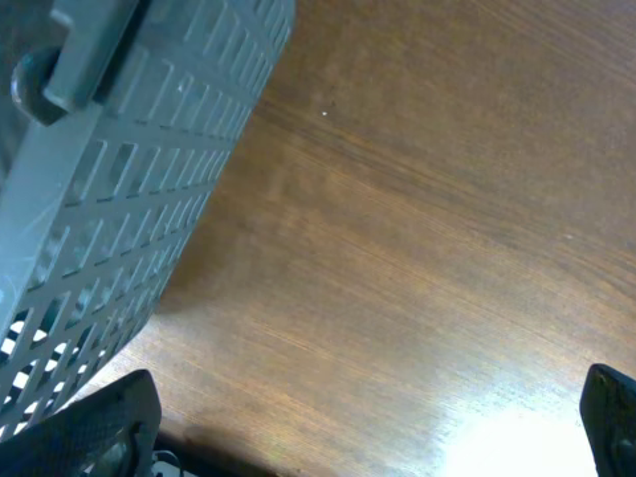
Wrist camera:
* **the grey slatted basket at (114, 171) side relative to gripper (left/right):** left
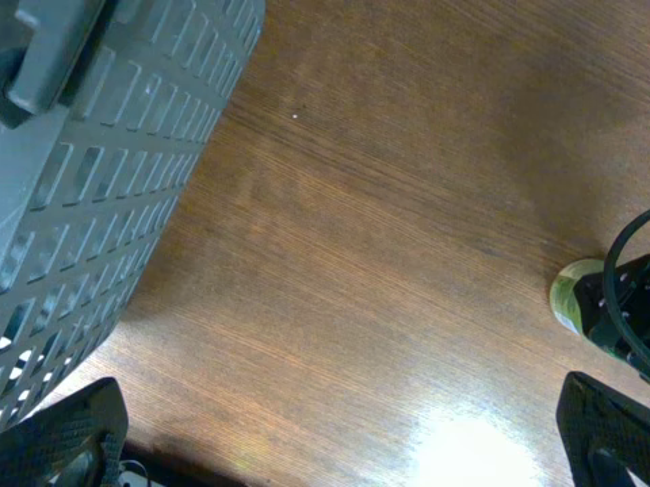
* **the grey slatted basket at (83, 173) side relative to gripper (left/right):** left
